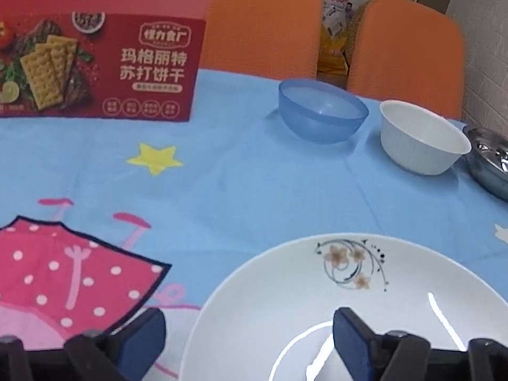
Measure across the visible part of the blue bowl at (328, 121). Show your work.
True size ≈ 8.7 cm
Opposite edges: (279, 98), (359, 127)
Size in pixels = √((359 − 279)² + (127 − 98)²) = 85 px
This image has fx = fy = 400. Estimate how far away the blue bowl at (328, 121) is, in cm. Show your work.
Depth = focal length × true size ÷ size in pixels = 400 × 8.7 ÷ 85 = 40.9 cm
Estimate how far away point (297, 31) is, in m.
0.857
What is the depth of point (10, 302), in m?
0.189
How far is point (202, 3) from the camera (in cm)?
32.2
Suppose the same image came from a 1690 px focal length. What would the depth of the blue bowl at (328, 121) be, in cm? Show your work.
Depth = focal length × true size ÷ size in pixels = 1690 × 8.7 ÷ 85 = 173.0 cm
